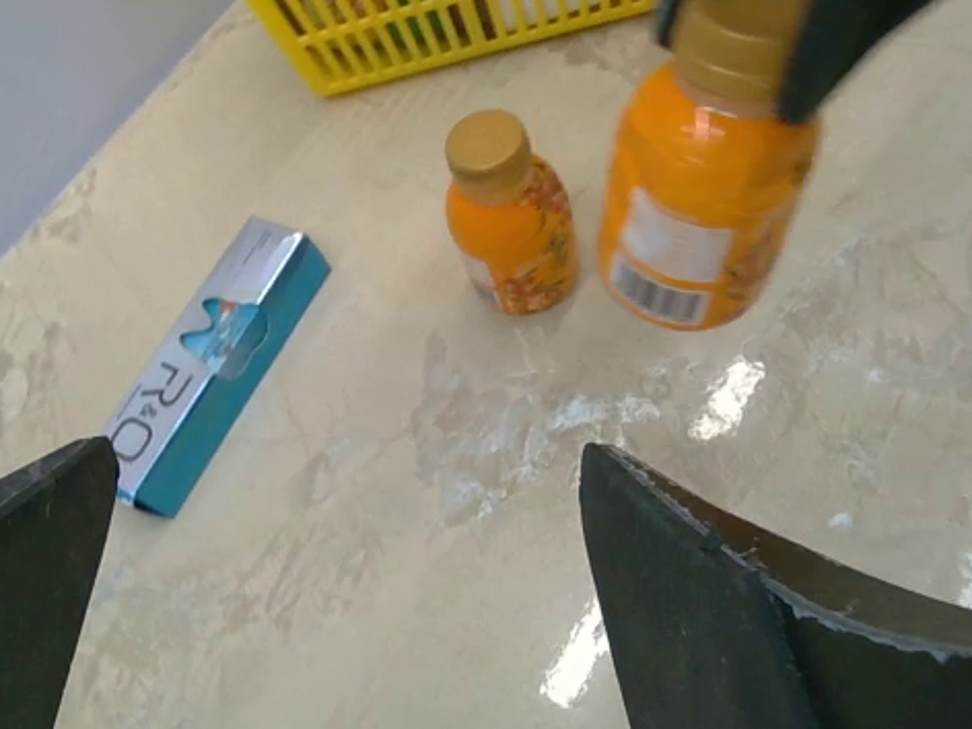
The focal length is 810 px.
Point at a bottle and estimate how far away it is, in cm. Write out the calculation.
Location: (707, 176)
Opposite edges: (623, 121), (808, 172)
Size in pixels = sqrt((808 - 623)^2 + (172 - 121)^2) = 192 px
Real size: about 5.7 cm
Distance = focal length * real size / size in pixels = 810 * 5.7 / 192 = 24.0 cm
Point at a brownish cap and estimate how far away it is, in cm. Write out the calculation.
Location: (738, 23)
Opposite edges: (682, 10), (791, 46)
Size in pixels = sqrt((791 - 682)^2 + (46 - 10)^2) = 115 px
Real size: about 3.1 cm
Distance = focal length * real size / size in pixels = 810 * 3.1 / 115 = 21.8 cm
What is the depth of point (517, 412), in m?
0.438
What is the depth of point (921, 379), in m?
0.382
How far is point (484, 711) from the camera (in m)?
0.369
